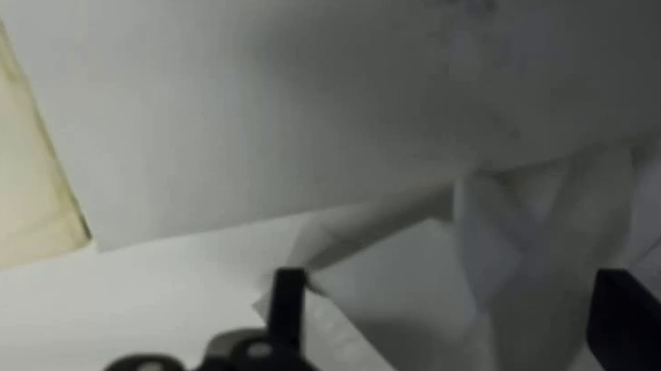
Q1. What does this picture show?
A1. A dim, blurry close-up of a flat grey sheet or panel beside crumpled white paper-like material and a cream-yellow item on a white surface, with black gripper parts at the bottom edge.

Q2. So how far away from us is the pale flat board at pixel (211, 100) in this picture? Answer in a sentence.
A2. The distance between the lens and the pale flat board at pixel (211, 100) is 0.136 m.

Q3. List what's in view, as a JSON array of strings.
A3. ["flat pale grey sheet or panel", "crumpled white paper-like material", "cream-yellow flat item", "white surface", "black gripper parts"]

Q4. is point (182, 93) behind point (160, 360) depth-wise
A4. Yes

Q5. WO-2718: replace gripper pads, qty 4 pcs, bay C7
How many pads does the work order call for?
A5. 4 pcs

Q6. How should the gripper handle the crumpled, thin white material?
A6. Gently, with a light pinch

